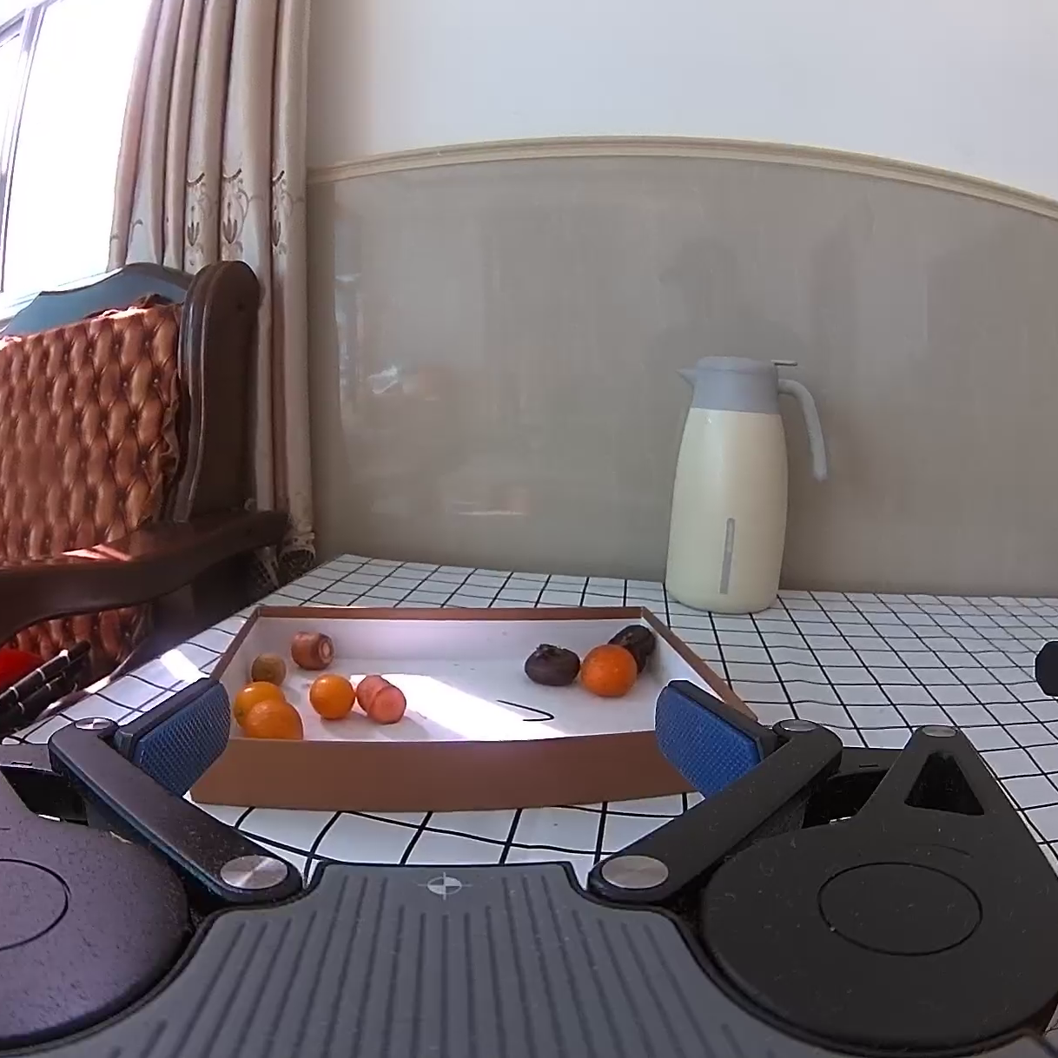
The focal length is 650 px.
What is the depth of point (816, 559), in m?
0.73
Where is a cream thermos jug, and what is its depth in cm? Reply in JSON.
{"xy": [732, 456], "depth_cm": 62.0}
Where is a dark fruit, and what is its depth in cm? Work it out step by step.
Location: (549, 664)
Endpoints: (527, 659), (578, 673)
Span in the image = √((578 − 527)² + (673 − 659)²) = 53 px
True span ≈ 4.1 cm
Depth = focal length × true span / span in the image = 650 × 4.1 / 53 = 50.3 cm
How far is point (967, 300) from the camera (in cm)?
60.3
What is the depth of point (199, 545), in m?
0.66
